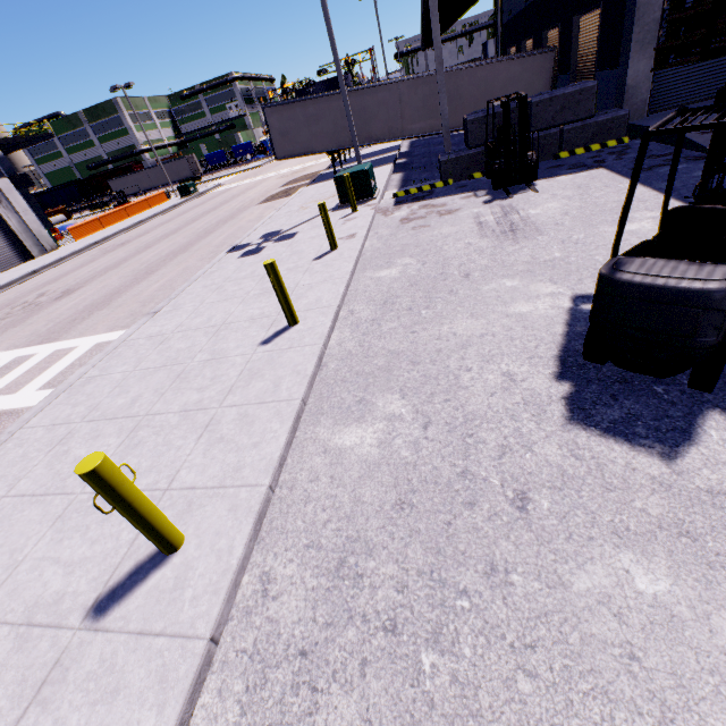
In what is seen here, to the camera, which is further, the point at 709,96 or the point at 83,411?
the point at 709,96

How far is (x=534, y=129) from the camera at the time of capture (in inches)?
475

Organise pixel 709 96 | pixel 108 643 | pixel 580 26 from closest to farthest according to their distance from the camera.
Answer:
pixel 108 643 → pixel 709 96 → pixel 580 26

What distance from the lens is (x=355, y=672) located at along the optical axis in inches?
94.8

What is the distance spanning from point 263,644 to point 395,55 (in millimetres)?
86177

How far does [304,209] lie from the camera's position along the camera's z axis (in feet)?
50.4

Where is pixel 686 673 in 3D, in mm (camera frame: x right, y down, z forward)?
(1816, 1739, 2035)

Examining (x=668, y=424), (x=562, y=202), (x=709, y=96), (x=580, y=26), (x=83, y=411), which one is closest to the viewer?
(x=668, y=424)

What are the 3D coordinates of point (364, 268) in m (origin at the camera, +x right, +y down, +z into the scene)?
(0.04, -2.19, 8.40)

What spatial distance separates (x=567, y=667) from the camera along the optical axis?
217cm

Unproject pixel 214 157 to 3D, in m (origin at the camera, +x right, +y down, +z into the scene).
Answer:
(-27.63, -38.43, 67.75)

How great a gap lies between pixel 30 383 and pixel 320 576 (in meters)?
8.81

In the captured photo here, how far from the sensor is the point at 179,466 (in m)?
4.25

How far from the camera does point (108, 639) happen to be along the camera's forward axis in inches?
112

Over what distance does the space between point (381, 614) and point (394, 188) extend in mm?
17297

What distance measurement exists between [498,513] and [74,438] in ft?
19.1

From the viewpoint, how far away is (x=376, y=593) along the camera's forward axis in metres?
2.76

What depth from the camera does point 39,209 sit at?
33312 mm

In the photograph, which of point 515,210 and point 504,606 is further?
point 515,210

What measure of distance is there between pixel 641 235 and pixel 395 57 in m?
80.4

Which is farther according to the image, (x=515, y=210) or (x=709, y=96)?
(x=709, y=96)

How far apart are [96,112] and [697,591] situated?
94.2 meters

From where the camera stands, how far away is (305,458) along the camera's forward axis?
4055 mm
